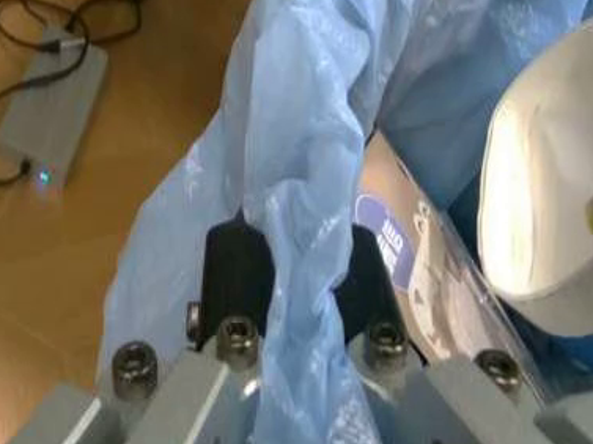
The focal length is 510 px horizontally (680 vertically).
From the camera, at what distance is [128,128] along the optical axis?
1.069 m

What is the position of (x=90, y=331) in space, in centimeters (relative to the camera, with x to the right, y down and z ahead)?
(-37.0, 14.7, 88.7)

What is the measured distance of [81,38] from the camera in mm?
1044

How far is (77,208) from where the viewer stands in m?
0.954

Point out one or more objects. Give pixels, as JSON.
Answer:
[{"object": "puffy light-blue bag", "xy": [401, 68]}]

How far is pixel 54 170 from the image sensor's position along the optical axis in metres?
0.921

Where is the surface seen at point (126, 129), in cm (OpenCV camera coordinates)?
(-36.6, -14.9, 106.7)

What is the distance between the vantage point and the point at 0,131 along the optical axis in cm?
89.4

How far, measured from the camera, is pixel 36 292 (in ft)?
2.844

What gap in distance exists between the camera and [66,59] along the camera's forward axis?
1011mm

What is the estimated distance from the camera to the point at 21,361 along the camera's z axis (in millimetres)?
817
